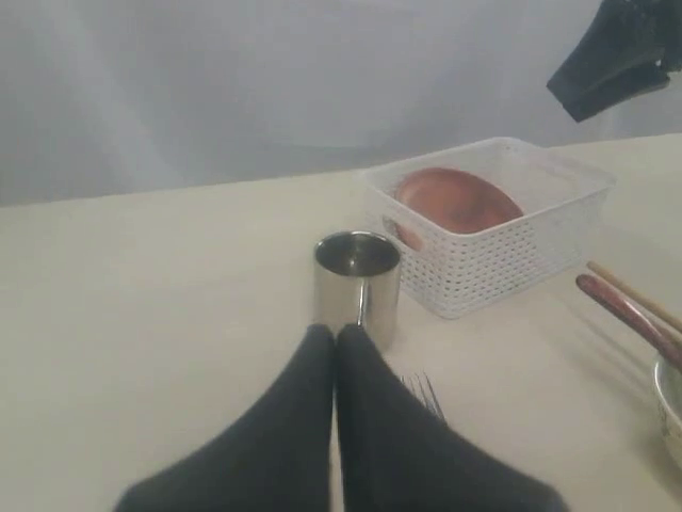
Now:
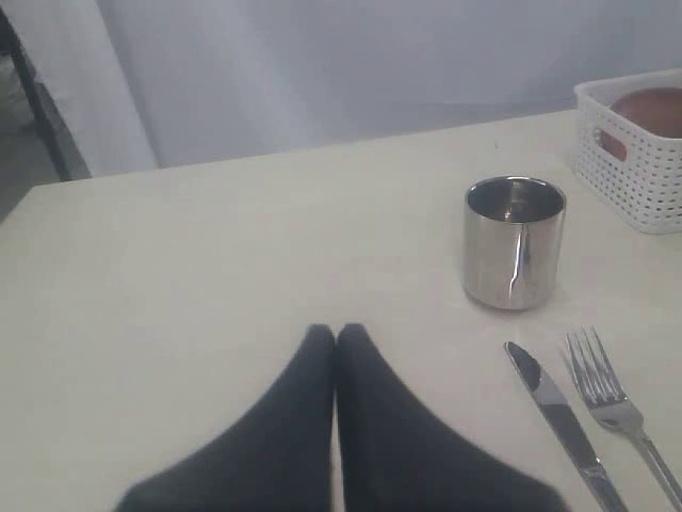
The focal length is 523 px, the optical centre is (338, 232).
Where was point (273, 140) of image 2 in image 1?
[127, 174]
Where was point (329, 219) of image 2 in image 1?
[184, 265]
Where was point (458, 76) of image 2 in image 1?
[317, 120]
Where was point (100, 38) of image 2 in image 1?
out of view
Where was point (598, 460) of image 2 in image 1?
hidden
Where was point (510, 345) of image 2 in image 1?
hidden
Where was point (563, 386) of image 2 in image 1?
hidden
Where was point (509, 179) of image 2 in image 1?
[353, 234]
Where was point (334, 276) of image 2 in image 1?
[186, 328]
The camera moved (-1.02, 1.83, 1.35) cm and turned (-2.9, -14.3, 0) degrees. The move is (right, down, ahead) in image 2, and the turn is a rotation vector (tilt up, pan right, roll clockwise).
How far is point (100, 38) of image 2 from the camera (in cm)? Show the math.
Same point in image 1: out of view, so can't triangulate
Depth ≈ 73.9 cm
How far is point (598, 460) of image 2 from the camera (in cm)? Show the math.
Same point in image 1: hidden, so can't triangulate
Depth ≈ 27.3 cm
